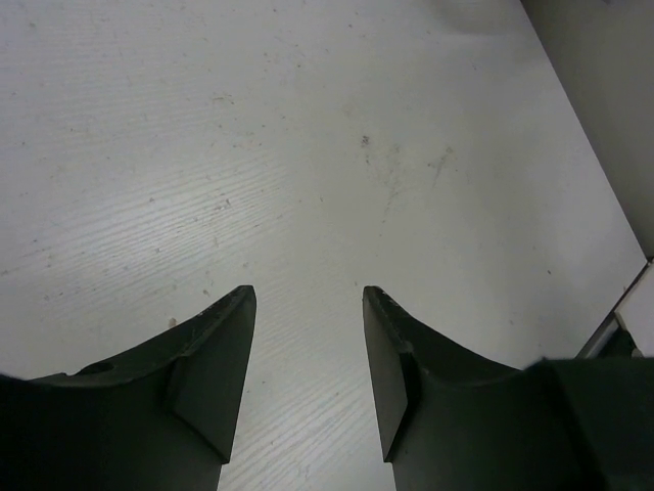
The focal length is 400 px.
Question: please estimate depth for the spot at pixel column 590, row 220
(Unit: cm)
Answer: Estimated at 47.3cm.

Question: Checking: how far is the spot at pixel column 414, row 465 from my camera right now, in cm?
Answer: That's 7.5cm.

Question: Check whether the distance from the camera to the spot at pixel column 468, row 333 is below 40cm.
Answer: Yes

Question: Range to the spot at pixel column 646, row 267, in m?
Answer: Depth: 0.522m.

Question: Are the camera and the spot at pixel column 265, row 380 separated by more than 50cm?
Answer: No

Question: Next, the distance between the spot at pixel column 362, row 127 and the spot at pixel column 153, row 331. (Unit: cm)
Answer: approx 21.6cm

